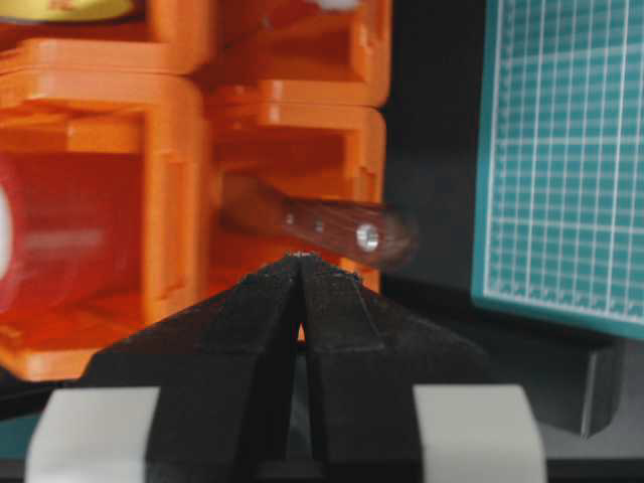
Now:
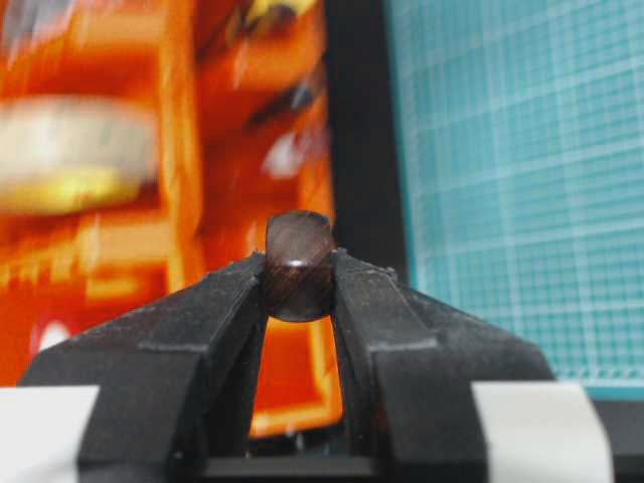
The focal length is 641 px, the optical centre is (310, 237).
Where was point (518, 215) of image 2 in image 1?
[632, 106]
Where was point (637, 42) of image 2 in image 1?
out of view
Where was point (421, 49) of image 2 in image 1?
out of view
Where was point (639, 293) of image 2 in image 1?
out of view
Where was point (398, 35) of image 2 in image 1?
out of view
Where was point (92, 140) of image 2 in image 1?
out of view
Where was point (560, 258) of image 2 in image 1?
out of view
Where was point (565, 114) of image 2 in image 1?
out of view
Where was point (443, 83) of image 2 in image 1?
out of view
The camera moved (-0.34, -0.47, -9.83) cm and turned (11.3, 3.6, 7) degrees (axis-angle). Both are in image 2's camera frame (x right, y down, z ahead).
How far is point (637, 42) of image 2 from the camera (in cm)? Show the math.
Same point in image 1: out of view, so can't triangulate
Depth by eye ≈ 41.1 cm
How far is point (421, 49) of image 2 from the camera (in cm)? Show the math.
Same point in image 1: out of view, so can't triangulate
Depth by eye ≈ 52.9 cm
